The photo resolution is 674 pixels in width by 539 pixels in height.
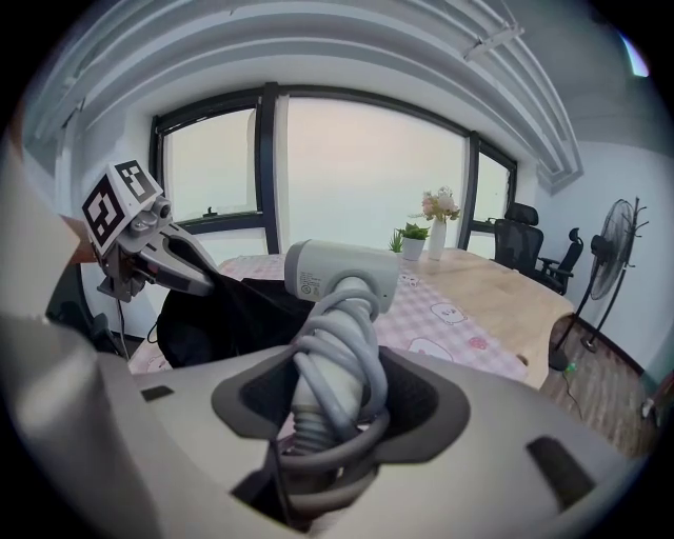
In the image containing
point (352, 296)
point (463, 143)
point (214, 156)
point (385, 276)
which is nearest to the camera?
point (352, 296)

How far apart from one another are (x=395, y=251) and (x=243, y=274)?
1.943 ft

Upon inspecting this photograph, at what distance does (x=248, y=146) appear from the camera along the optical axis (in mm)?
800

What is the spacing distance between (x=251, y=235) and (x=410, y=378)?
46.33 inches

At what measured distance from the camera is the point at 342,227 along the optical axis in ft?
3.759

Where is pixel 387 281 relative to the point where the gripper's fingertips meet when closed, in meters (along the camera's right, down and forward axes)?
(0.045, -0.044, 0.024)

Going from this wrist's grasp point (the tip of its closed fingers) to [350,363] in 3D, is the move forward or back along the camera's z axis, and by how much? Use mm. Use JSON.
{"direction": "back", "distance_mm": 34}

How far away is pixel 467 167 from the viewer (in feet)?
3.663

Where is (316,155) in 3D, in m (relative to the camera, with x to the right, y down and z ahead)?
(-0.165, -0.769, 0.920)

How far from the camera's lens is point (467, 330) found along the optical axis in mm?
276

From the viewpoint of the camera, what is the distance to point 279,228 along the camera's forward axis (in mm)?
1035

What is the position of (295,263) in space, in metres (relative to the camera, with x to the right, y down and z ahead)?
(-0.040, -0.006, 0.136)

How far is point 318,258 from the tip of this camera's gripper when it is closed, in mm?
70

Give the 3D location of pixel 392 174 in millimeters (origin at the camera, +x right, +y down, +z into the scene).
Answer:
(384, -725, 1062)

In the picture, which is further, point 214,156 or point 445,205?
point 214,156

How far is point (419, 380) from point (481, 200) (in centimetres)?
207.0

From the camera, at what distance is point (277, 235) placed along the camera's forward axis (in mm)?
994

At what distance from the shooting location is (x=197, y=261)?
0.584 ft

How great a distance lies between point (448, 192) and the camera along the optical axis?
0.580 metres

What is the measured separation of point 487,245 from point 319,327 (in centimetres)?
230.2

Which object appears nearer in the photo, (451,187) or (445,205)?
(445,205)

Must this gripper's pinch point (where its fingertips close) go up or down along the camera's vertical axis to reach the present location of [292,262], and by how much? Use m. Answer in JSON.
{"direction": "up", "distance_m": 0.060}

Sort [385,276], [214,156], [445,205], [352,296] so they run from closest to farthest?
[352,296] → [385,276] → [445,205] → [214,156]

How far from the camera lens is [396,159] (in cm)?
102.4

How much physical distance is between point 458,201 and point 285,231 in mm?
1586

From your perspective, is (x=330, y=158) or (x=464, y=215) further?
(x=464, y=215)

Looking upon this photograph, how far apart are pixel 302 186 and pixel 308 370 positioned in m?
1.131
